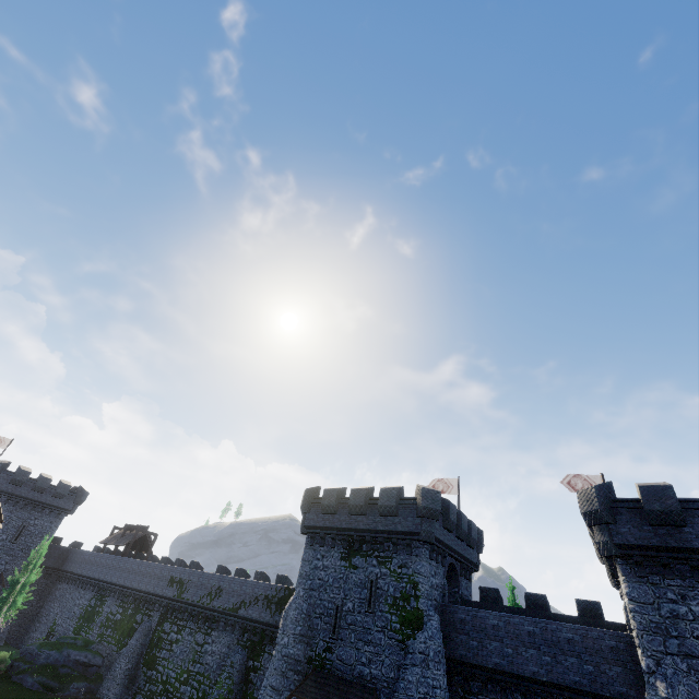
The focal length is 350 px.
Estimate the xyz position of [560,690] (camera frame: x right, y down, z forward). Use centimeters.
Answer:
(1068, 1724, 1766)

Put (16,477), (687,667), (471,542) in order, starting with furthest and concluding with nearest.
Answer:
(16,477) → (471,542) → (687,667)

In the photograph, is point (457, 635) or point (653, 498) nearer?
point (653, 498)

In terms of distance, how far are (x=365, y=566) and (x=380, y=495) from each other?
4572 mm

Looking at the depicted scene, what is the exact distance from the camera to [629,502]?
17.9 meters

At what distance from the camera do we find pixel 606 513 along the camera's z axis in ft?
58.5

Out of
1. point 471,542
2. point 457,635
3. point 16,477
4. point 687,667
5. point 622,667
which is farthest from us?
point 16,477

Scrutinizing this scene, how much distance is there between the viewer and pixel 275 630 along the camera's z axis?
26859 mm

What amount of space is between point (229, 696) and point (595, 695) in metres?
23.8

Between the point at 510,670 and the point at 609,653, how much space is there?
5027mm

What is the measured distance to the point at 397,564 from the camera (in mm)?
22531

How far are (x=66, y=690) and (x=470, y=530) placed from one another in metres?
36.4

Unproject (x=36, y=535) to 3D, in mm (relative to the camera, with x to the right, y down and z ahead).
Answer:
(-39925, 23760, 44594)

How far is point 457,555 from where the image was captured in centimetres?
2552

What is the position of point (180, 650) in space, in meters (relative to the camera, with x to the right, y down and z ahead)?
(-14.84, 26.46, 30.73)

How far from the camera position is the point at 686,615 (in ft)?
49.5

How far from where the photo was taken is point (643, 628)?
15508 mm

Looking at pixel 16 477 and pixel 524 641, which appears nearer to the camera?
pixel 524 641

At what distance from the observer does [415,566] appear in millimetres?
21875

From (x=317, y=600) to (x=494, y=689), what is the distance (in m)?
11.3

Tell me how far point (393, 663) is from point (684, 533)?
53.2 feet

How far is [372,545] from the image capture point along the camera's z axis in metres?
24.1

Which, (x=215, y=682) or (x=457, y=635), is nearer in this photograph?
(x=457, y=635)
